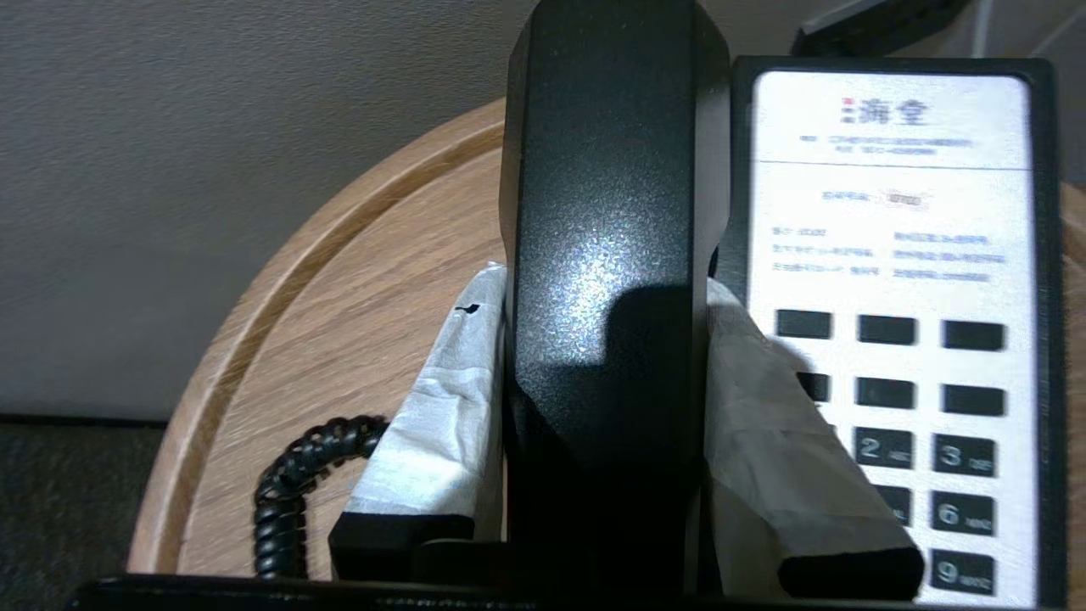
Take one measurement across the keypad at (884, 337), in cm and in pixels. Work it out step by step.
Actual size ≈ 6.7 cm
Endpoints: (777, 338), (1037, 336)
Size in the image = sqrt((1037 - 777)^2 + (338 - 336)^2) = 260 px
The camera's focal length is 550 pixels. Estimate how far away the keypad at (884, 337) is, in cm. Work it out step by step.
Distance from the camera = focal length * actual size / size in the image = 550 * 6.7 / 260 = 14.2 cm
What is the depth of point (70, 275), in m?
0.362
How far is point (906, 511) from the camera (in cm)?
14.3
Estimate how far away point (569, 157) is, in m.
0.093
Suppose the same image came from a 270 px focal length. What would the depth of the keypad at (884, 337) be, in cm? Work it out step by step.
Distance from the camera = focal length * actual size / size in the image = 270 * 6.7 / 260 = 7.0 cm
